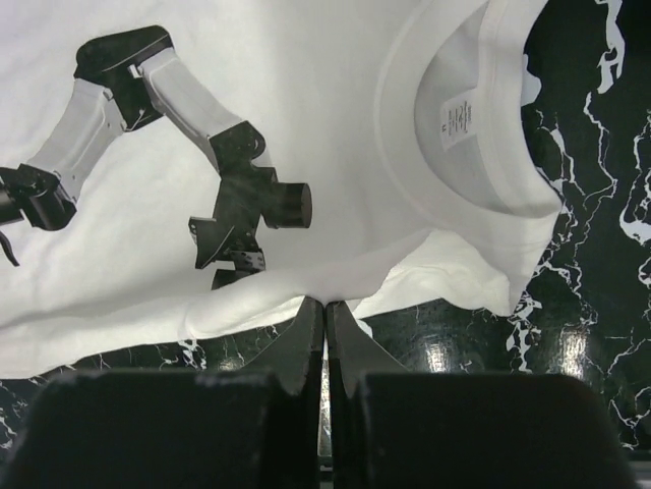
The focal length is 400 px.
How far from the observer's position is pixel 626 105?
0.24 m

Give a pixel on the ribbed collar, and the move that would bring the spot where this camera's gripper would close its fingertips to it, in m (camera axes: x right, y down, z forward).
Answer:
(463, 209), offset (0.098, -0.048, 0.136)

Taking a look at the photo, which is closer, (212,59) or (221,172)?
(212,59)

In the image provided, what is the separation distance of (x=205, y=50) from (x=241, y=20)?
3.1 cm

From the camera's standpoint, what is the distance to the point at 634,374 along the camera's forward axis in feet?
1.09

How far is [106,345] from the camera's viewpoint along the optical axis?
15.39 inches

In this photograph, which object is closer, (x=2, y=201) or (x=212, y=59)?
(x=212, y=59)

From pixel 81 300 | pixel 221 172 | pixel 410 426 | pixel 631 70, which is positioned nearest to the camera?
pixel 410 426

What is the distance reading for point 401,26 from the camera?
24.1 centimetres

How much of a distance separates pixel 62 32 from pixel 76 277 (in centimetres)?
20.6

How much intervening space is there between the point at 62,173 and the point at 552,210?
0.37 meters

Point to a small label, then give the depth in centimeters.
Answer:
[455,120], 26.1 centimeters

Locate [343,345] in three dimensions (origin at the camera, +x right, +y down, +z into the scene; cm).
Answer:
(0.3, 2.3, 9.5)

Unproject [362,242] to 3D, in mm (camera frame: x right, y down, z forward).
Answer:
(26, -5, 310)

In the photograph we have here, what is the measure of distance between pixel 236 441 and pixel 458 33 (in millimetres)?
265

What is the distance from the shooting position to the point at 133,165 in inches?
12.09

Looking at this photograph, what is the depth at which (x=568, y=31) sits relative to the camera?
9.12 inches

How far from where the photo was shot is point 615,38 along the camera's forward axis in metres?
0.23

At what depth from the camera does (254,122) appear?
280 mm
